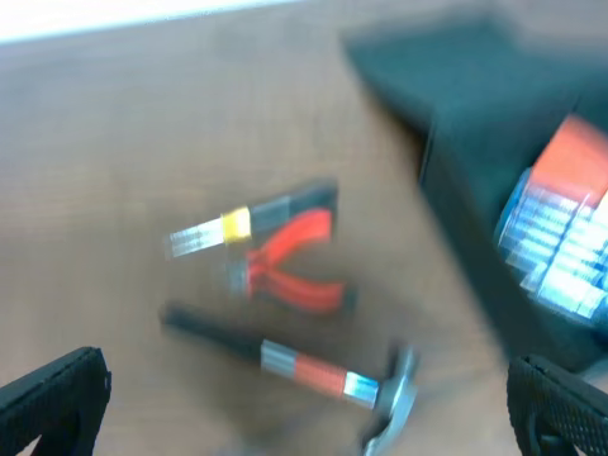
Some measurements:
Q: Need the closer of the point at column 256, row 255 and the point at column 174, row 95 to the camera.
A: Of the point at column 256, row 255 and the point at column 174, row 95, the camera is closer to the point at column 256, row 255.
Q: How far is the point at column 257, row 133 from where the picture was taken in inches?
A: From where the picture was taken, the point at column 257, row 133 is about 15.7 inches away.
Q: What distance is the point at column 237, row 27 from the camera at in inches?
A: Measured from the camera, the point at column 237, row 27 is 19.7 inches away.
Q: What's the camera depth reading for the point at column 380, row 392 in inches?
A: Relative to the camera, the point at column 380, row 392 sits at a depth of 9.9 inches.
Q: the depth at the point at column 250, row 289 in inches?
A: The image puts the point at column 250, row 289 at a depth of 12.2 inches.
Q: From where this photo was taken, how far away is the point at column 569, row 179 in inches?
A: From the lens, the point at column 569, row 179 is about 12.0 inches away.
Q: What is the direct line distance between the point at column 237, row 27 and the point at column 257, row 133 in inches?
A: A string stretched from the point at column 237, row 27 to the point at column 257, row 133 would measure 7.4 inches.
